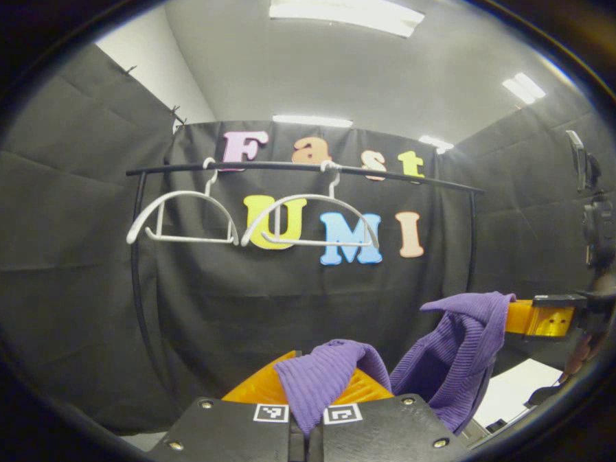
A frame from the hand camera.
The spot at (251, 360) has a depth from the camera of 90.6 centimeters.
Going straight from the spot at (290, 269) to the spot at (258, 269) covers 15.3 centimeters.
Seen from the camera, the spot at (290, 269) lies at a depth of 101.2 centimeters.
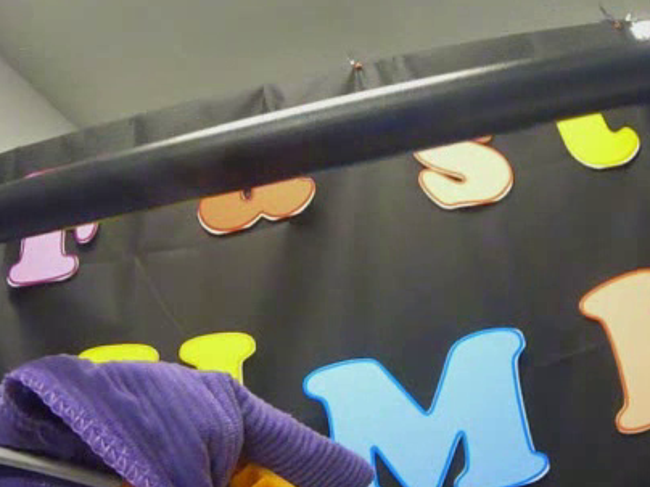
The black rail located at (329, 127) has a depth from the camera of 11.8 centimeters.
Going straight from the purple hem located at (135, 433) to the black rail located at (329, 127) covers 9.4 centimeters.
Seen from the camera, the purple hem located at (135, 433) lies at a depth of 11.0 centimeters.
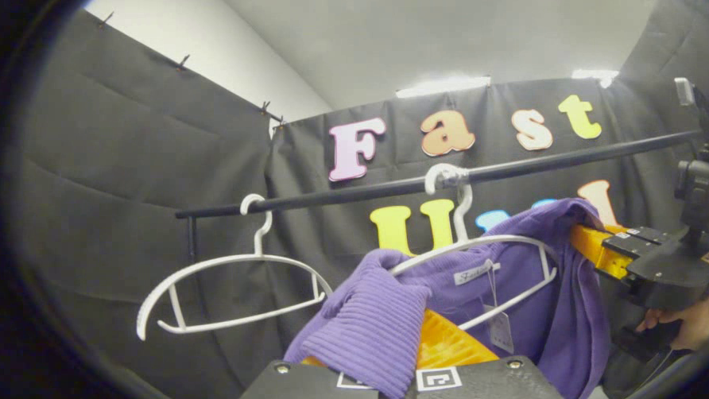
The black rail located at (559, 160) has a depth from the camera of 21.9 centimeters.
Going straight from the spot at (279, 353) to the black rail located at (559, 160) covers 123.5 centimeters.
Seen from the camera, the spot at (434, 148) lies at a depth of 107.3 centimeters.
